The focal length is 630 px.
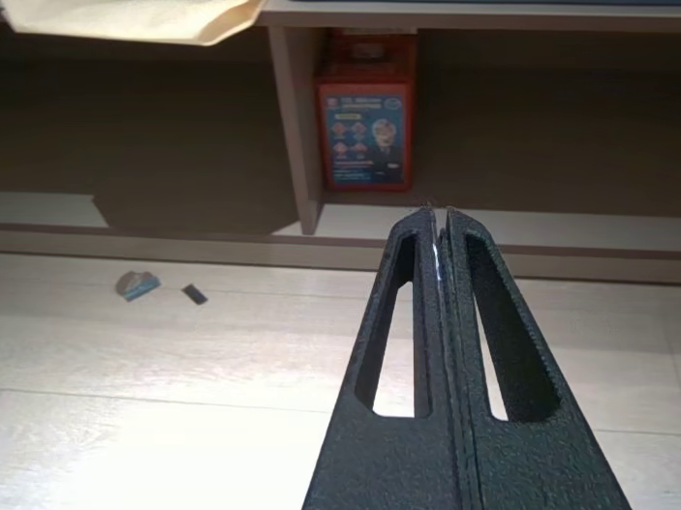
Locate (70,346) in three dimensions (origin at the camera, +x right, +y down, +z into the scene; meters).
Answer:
(-0.384, 0.131, 0.927)

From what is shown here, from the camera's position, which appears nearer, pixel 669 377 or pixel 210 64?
pixel 669 377

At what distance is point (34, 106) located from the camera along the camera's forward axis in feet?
4.032

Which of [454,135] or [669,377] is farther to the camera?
[454,135]

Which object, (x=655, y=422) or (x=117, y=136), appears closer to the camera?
(x=655, y=422)

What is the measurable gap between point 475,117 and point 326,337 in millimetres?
489

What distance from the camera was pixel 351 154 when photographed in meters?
0.953

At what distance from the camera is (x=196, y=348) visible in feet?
2.988

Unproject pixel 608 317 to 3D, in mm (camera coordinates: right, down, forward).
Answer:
(391, 91, 888)

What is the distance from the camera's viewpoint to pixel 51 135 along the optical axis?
45.60 inches

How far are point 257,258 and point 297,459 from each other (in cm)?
33.5

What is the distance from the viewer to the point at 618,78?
45.33 inches

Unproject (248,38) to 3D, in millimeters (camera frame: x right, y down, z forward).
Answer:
(-175, -422, 1235)

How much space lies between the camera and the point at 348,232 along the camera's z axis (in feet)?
3.107

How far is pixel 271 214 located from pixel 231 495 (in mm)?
419

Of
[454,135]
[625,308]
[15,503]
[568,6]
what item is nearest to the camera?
[568,6]

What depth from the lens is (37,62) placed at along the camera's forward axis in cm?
134.0

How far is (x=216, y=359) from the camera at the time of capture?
35.24 inches

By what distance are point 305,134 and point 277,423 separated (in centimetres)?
38.4

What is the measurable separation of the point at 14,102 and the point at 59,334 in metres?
0.550

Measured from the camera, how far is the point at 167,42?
2.175 feet

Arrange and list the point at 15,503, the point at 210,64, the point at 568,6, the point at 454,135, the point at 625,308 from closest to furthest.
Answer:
the point at 568,6, the point at 15,503, the point at 625,308, the point at 454,135, the point at 210,64

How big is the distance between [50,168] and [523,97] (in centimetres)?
84.1
